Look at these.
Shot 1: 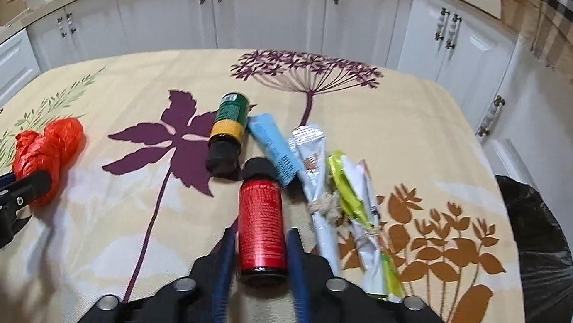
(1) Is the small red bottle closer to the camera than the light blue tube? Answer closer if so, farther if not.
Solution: closer
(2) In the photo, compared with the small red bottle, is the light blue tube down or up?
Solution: up
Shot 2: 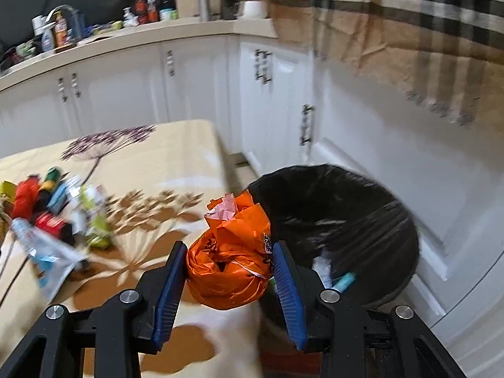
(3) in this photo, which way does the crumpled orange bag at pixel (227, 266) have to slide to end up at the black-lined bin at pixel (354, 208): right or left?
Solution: right
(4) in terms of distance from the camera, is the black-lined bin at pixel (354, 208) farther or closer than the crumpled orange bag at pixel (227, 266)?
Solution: farther
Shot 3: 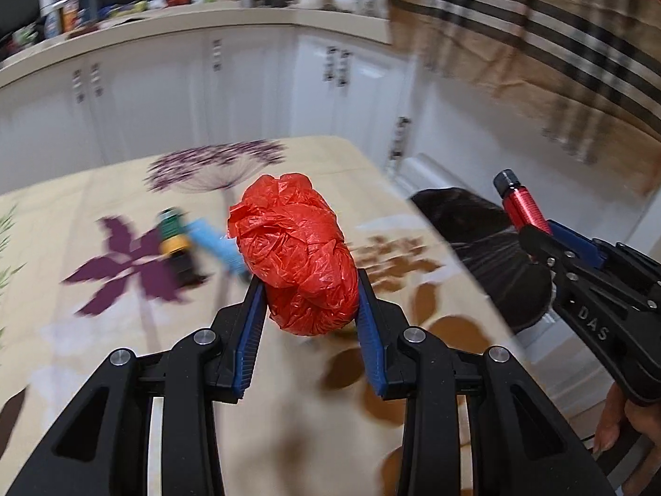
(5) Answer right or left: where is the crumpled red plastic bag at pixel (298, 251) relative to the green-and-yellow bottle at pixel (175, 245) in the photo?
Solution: right
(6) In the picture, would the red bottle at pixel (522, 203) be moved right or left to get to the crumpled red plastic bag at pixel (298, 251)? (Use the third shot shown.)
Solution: left
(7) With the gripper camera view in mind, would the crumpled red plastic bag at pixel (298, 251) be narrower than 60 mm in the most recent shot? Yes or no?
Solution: yes
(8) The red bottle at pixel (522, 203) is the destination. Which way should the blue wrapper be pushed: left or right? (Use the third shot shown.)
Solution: right
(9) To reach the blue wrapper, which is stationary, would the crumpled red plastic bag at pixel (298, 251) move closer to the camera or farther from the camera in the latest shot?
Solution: farther
